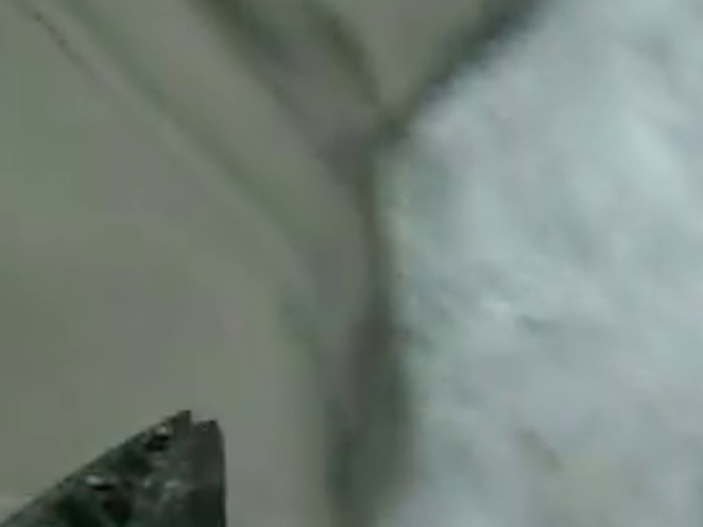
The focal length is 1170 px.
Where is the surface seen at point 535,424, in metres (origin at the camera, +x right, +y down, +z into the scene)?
(0.030, 0.026, 0.194)

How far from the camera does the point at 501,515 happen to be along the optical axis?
195mm

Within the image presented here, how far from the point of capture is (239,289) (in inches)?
7.51

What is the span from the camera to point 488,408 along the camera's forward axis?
194 mm

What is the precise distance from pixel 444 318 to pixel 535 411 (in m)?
0.021

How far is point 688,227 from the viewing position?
0.623ft

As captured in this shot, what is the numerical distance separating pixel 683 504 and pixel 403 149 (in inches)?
2.91

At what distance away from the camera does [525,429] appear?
19.4 centimetres

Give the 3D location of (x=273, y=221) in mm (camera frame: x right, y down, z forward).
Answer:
(-13, -7, 190)

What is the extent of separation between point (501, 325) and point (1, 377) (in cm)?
8.3

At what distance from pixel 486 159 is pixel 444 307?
0.025 metres

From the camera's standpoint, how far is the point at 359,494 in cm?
19.5

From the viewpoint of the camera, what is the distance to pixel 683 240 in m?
0.190

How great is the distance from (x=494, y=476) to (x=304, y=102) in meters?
0.069

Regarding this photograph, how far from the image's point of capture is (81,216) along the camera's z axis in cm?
19.0

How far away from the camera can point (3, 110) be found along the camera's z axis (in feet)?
0.624

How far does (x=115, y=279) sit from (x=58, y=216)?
0.014 meters

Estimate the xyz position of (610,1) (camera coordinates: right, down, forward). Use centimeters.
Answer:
(4.0, -4.1, 18.6)
